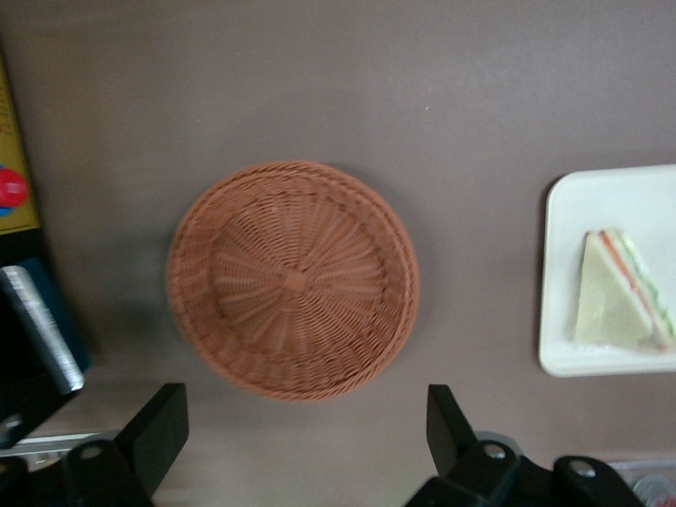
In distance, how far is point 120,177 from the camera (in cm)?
50.0

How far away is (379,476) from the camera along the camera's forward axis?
0.604 meters

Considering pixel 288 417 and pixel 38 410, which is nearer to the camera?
pixel 38 410

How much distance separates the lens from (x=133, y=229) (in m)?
0.516

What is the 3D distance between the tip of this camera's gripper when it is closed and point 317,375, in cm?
37.5

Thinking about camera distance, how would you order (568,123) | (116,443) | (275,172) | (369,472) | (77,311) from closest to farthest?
(116,443) → (275,172) → (568,123) → (77,311) → (369,472)

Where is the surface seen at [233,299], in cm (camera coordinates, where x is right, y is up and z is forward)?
(-13.6, -5.2, 52.3)

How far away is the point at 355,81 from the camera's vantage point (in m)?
0.463

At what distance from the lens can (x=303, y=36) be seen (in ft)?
1.485

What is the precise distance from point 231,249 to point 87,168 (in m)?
0.202

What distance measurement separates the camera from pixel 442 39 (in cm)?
44.9

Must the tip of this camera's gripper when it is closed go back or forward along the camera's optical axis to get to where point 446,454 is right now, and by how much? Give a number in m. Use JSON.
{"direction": "back", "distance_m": 0.043}

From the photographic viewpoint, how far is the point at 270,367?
0.532 metres

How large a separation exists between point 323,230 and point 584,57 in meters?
0.349

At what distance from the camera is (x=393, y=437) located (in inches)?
23.04

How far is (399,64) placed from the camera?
45.7 cm

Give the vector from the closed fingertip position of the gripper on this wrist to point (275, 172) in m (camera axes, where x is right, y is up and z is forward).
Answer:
(-0.058, 0.144, 0.272)

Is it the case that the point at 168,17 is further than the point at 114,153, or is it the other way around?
the point at 114,153

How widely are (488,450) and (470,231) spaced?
42.6 cm

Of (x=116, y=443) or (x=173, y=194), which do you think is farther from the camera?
(x=173, y=194)

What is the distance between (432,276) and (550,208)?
16.1cm

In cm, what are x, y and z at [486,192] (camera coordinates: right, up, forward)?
(17.5, 7.9, 49.1)

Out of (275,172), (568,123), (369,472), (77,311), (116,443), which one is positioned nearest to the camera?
(116,443)

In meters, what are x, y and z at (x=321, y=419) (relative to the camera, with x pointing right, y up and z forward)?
(-0.027, -0.229, 0.581)

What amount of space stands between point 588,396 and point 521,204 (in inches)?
11.41

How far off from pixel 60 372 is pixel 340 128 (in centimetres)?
41.7

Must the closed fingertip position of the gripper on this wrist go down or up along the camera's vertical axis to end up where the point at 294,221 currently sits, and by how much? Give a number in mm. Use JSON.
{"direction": "up", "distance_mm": 98}
